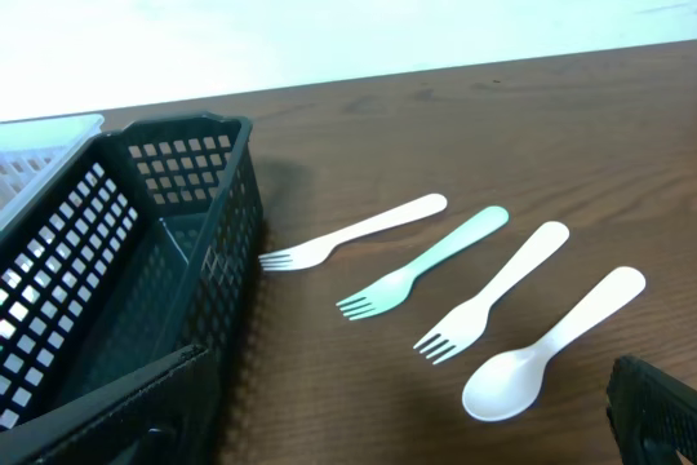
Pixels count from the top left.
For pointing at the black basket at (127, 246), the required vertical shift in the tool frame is down.
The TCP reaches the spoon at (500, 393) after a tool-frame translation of 5.1 cm to the right, 11.0 cm down and 10.5 cm forward.
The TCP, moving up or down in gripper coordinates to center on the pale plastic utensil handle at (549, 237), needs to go 6.8 cm down.
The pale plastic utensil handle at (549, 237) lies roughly 25.6 cm from the fingertips.
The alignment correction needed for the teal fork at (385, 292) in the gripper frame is 1.8 cm to the left and 9.1 cm down.
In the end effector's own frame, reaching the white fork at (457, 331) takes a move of 3.0 cm to the right, 9.9 cm down and 14.6 cm forward.
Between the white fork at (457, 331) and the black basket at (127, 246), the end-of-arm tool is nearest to the white fork.
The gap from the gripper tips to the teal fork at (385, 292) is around 20.2 cm.
